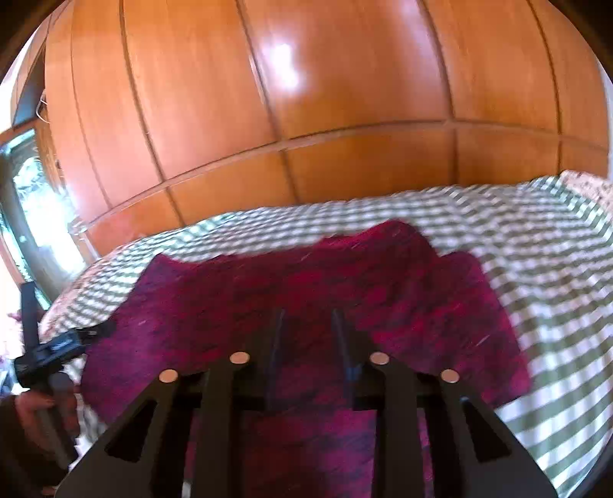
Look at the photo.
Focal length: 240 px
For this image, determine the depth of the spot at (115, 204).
672 mm

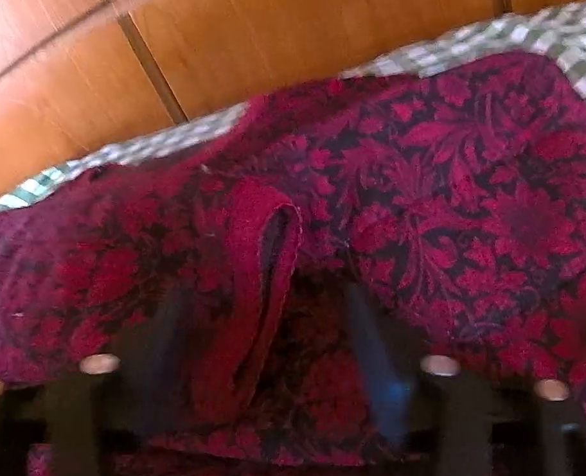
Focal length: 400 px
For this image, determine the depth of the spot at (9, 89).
379 mm

